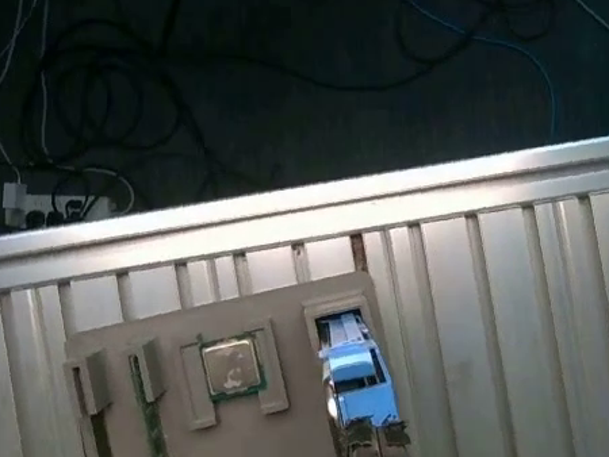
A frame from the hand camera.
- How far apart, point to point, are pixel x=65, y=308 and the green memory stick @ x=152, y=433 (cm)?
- 10.3 centimetres or so.
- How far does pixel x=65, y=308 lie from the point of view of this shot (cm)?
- Depth: 36.7 centimetres.
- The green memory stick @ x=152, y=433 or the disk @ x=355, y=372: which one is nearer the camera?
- The disk, it seems.
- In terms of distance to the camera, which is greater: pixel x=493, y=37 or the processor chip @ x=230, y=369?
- Pixel x=493, y=37 is further away.
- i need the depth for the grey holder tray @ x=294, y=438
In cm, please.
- Somewhere near 35.0 centimetres.
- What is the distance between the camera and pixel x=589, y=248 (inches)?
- Depth: 14.0 inches.
